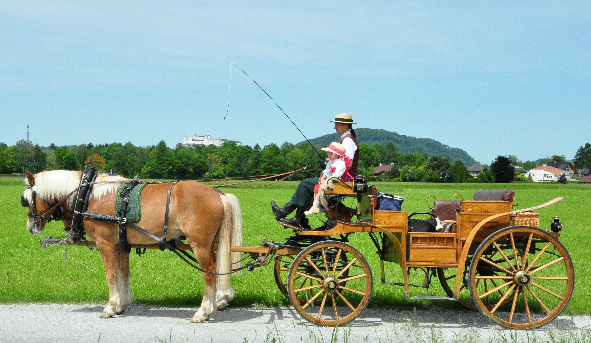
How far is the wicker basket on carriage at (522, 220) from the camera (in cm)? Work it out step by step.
Endpoints: (510, 217), (539, 219)
Actual size ≈ 36.9 cm
Apparent size = √((539 − 510)² + (219 − 217)²) = 29 px
Focal length ≈ 460 px
Distance = focal length × actual size / apparent size = 460 × 36.9 / 29 = 585.3 cm
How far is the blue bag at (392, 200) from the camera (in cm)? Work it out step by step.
Endpoints: (378, 198), (404, 200)
Actual size ≈ 34.0 cm
Apparent size = √((404 − 378)² + (200 − 198)²) = 26 px
Distance = focal length × actual size / apparent size = 460 × 34.0 / 26 = 601.5 cm
